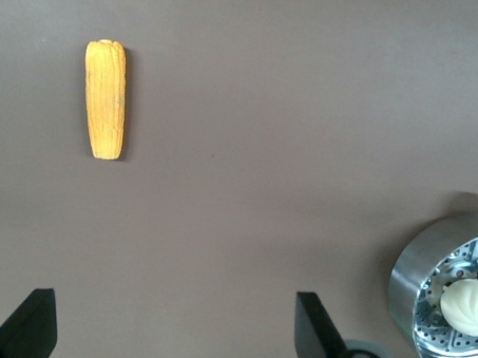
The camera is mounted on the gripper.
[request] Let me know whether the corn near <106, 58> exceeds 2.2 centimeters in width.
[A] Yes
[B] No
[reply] A
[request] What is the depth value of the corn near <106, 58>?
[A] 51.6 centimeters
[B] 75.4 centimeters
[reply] A
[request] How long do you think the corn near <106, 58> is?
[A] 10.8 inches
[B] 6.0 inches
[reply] B
